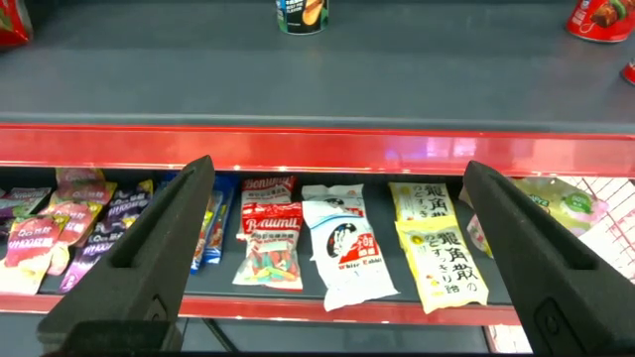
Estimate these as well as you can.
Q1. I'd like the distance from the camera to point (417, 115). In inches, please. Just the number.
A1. 10.7

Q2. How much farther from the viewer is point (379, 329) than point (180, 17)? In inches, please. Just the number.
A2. 15.7

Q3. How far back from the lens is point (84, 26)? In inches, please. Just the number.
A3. 16.2

